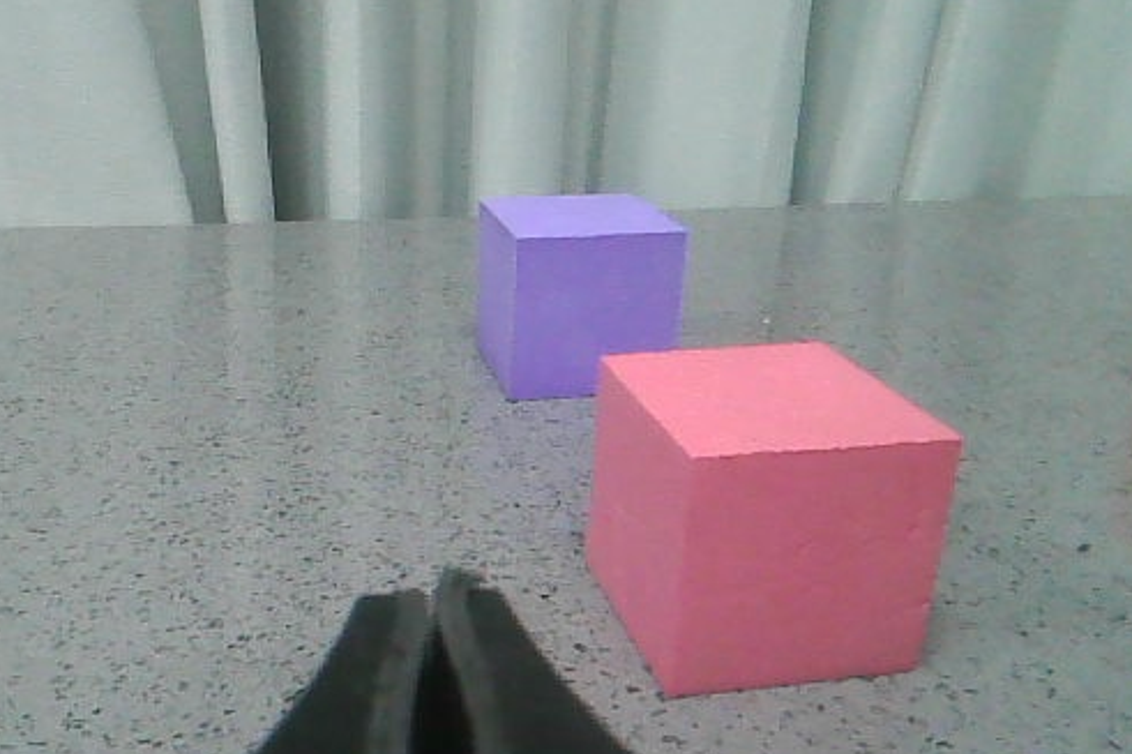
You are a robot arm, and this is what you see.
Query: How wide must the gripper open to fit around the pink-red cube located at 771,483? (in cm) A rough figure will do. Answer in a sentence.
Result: The true width of the pink-red cube located at 771,483 is 9 cm.
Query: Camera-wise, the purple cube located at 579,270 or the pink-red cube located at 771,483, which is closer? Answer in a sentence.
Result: In the depth comparison of the purple cube located at 579,270 and the pink-red cube located at 771,483, the closer one is the pink-red cube.
